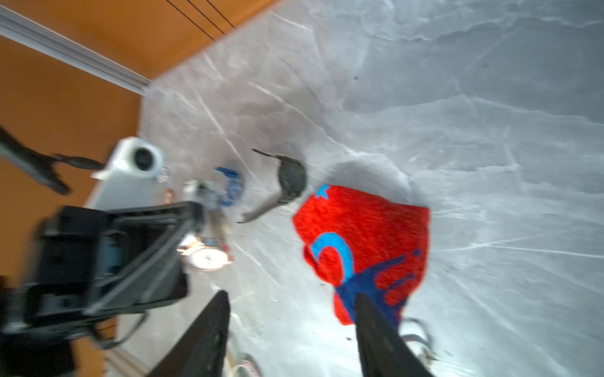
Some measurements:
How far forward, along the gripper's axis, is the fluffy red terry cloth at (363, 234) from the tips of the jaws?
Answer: about 4.3 inches
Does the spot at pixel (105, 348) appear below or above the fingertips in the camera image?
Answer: below
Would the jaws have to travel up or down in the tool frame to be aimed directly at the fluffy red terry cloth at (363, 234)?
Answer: down
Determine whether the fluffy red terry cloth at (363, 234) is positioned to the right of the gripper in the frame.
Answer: yes
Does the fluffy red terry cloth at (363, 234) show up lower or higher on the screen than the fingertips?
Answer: higher
